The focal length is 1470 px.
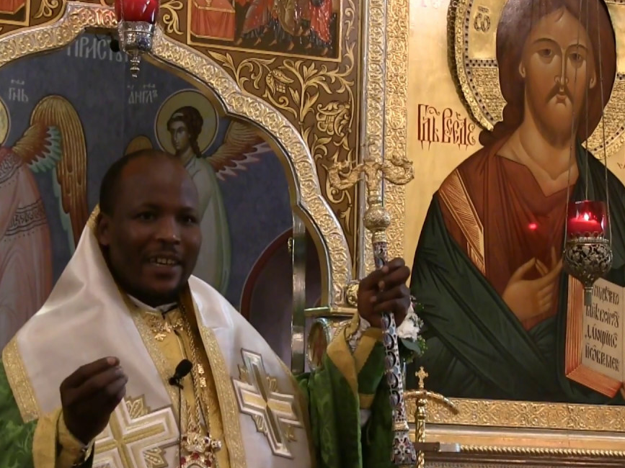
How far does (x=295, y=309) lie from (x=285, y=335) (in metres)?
2.75

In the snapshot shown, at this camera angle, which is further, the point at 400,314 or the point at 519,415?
the point at 519,415

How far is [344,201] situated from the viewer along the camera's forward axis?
28.4ft

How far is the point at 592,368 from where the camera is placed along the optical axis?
930 centimetres

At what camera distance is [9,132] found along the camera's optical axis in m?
12.1

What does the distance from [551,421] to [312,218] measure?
2.01 m

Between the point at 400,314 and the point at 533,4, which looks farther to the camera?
the point at 533,4

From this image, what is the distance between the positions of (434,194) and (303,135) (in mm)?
941

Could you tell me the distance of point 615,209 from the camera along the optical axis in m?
9.48

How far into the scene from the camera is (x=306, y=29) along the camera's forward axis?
345 inches

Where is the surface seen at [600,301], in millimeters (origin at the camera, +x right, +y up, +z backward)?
(1829, -428, -9391)

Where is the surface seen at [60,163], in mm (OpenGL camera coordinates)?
(-2096, 584, -12187)

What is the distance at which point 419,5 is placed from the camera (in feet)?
30.0

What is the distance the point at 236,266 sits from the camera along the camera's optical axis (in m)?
11.8

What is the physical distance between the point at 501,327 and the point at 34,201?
4711mm

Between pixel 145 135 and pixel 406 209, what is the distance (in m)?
3.72

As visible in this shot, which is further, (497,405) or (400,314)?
(497,405)

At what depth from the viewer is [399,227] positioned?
8.87 m

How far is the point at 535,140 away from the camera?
367 inches

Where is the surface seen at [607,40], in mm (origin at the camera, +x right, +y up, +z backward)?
(1906, 1252, -9571)

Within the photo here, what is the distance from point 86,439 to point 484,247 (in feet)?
18.3
